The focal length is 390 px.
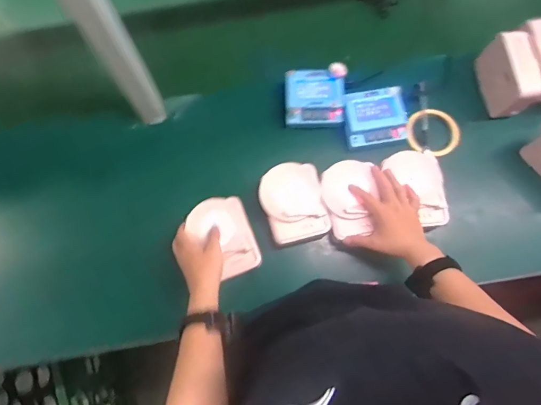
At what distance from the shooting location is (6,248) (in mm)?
800

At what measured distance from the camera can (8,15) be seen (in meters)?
1.37

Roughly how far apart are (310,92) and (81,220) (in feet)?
1.90

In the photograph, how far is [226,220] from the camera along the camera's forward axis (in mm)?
664

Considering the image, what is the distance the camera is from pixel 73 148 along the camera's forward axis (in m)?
0.87

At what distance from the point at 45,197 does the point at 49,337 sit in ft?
0.96

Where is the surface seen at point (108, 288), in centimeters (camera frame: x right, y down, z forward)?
(-36.9, 19.6, 89.5)

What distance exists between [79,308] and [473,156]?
894 mm

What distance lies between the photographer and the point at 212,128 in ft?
2.98

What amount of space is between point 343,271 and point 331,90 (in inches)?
13.12

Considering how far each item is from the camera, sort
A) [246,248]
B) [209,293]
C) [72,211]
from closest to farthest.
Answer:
[209,293]
[246,248]
[72,211]

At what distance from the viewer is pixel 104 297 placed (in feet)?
2.91

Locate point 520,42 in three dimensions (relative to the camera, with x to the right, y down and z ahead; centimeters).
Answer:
(41.7, -26.8, 66.1)

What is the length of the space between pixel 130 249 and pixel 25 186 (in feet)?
0.84

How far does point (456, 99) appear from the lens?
789mm

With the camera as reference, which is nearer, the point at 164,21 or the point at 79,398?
the point at 164,21

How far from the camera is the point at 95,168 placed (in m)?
0.90

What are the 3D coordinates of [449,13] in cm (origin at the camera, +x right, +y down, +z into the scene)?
(40.2, -42.5, 88.6)

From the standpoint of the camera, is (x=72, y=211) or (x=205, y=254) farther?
(x=72, y=211)

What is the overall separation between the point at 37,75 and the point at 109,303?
1.703 feet

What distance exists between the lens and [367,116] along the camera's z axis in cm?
71.0

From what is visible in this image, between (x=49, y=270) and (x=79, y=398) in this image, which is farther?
(x=79, y=398)

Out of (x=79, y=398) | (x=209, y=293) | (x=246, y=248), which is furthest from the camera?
(x=79, y=398)
